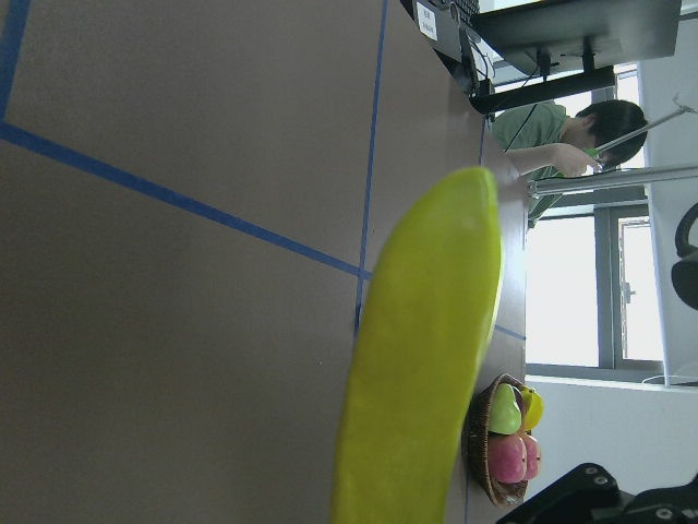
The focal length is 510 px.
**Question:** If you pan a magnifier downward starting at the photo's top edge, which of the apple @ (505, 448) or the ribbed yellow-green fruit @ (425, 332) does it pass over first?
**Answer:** the ribbed yellow-green fruit

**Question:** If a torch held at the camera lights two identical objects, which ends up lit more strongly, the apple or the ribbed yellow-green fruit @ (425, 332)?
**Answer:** the ribbed yellow-green fruit

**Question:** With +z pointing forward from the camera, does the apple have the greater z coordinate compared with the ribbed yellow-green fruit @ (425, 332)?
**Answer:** yes

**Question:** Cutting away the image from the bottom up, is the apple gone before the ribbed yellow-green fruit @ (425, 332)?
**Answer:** yes

